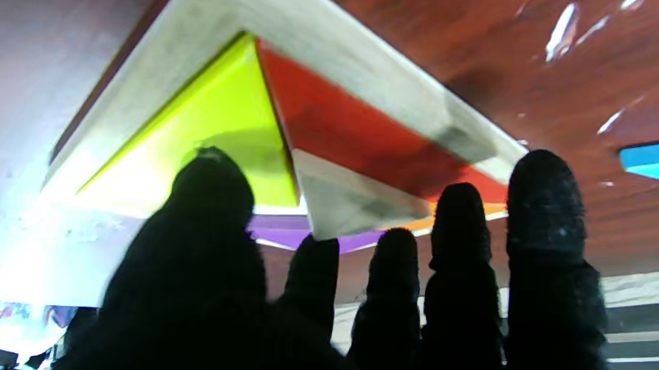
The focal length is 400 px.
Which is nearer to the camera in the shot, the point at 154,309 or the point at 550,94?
the point at 154,309

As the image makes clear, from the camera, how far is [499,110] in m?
0.120

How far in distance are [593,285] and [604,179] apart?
0.093 metres

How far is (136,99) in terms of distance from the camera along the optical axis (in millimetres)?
107

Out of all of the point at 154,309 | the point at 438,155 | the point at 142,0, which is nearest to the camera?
the point at 154,309

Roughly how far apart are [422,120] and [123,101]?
7.9 centimetres

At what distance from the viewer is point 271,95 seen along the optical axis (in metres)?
0.099

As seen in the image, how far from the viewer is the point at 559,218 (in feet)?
0.299

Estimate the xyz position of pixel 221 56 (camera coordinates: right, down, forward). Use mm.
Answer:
(-24, -28, 91)

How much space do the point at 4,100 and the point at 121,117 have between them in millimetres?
36

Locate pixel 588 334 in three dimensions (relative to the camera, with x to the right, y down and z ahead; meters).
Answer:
(0.060, 0.035, 0.088)

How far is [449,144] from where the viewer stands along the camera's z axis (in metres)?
0.120

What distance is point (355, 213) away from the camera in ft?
0.426

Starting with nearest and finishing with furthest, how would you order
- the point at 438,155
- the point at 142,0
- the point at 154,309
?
the point at 154,309
the point at 142,0
the point at 438,155

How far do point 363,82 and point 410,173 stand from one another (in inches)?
1.71

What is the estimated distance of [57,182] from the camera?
0.155m

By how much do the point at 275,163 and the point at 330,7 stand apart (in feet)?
0.175

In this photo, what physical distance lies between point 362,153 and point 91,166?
9.2 centimetres

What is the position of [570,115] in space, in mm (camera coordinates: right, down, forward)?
(76, -22, 123)

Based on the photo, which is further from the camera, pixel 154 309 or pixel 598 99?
pixel 598 99

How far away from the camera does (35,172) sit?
16.1cm

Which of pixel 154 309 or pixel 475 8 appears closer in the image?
pixel 154 309

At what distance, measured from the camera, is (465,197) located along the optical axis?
0.130 meters
